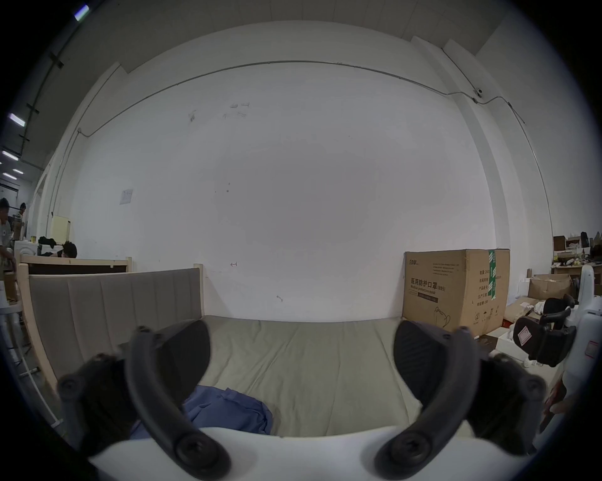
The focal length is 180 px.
Depth to the spot at (391, 143), please. Report lengths in cm. Tell me briefly. Answer: 128 centimetres.
Is the spot at (349, 213) nearer than 300 centimetres to the camera or not? Answer: Yep.
Is the spot at (417, 150) less than 70 centimetres out from the lens? Answer: Nope.
What's the as-the-crow-flies distance from the spot at (343, 277) to the spot at (359, 137) in cm? Answer in a sentence. Answer: That's roughly 115 centimetres.
Depth of the spot at (343, 277) from the viewer in cm? Tell me briefly. Answer: Maybe 120 centimetres.
Checking: how far is the spot at (359, 137) from my camera right now in cm? Answer in a sentence. Answer: I'd estimate 129 centimetres.
What is the distance between the camera and the spot at (399, 174) in cm? Answer in a sentence. Answer: That's 126 centimetres.
